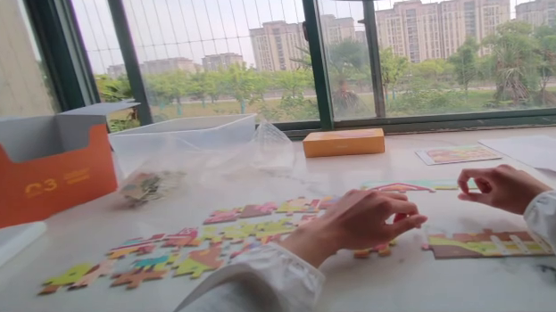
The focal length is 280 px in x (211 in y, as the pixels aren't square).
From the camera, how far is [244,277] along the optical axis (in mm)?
325

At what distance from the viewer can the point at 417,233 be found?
0.39 meters

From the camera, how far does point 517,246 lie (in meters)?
0.32

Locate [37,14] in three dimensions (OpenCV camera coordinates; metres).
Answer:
(-0.814, -0.664, 1.137)

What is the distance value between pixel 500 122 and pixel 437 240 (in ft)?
2.58

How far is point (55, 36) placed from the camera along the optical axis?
115.8 cm

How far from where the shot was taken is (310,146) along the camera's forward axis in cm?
80.7

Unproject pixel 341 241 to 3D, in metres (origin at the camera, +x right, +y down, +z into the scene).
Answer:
(0.076, 0.129, 0.357)

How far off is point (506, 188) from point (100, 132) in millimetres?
793

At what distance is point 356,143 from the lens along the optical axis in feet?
2.55

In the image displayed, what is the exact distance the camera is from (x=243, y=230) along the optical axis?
0.50m

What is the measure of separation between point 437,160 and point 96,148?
75.4cm

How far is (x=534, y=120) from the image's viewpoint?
77.2 centimetres

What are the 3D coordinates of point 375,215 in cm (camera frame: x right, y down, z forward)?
(11.8, 9.5, 35.4)

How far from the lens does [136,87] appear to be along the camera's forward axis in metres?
1.25
